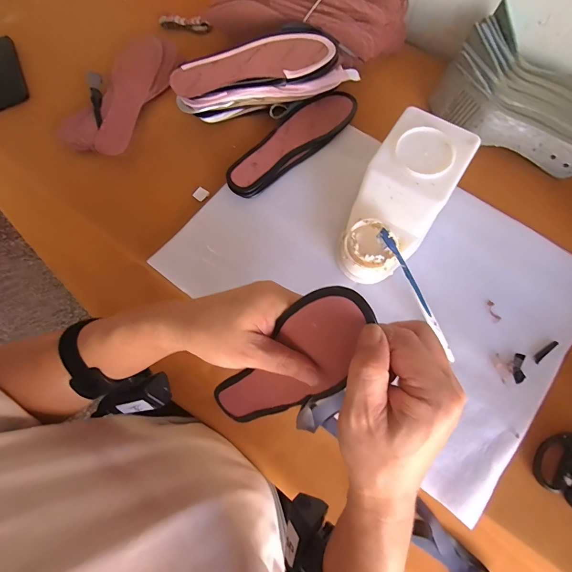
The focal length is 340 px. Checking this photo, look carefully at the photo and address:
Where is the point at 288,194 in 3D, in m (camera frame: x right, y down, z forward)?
(0.004, -0.142, 0.525)

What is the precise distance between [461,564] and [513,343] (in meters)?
0.304

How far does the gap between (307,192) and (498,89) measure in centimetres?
29.2

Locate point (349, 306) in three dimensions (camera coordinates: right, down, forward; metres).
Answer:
(0.045, 0.014, 0.241)

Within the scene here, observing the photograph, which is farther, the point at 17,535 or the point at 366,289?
the point at 366,289

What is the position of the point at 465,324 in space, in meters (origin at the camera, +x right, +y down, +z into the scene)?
(0.234, 0.051, 0.441)

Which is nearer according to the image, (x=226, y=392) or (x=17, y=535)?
(x=17, y=535)

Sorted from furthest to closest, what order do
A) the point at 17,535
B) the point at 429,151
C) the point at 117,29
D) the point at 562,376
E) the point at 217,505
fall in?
1. the point at 117,29
2. the point at 562,376
3. the point at 429,151
4. the point at 217,505
5. the point at 17,535

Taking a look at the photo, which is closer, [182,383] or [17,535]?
[17,535]

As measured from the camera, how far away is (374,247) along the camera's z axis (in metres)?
0.451

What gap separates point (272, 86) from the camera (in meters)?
0.509

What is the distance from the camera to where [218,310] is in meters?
0.281

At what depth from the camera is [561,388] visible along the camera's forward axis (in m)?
0.430

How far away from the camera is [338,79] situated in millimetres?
527

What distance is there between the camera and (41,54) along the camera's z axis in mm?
677

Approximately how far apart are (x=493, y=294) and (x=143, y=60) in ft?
2.146

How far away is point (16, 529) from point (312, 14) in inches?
27.13

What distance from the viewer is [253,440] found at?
500mm

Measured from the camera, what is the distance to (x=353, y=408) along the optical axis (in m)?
0.217

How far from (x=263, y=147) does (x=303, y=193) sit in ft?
0.308

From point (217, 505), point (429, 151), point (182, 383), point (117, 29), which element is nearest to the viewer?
point (217, 505)

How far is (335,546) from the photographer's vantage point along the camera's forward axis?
0.881ft

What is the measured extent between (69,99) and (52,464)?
2.515 ft
